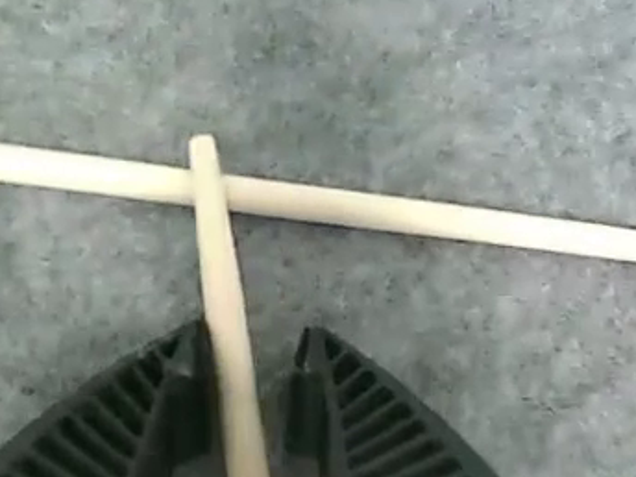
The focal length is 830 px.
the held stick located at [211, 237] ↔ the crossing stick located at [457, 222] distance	42 mm
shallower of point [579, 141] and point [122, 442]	Point [122, 442]
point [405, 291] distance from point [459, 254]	12 mm
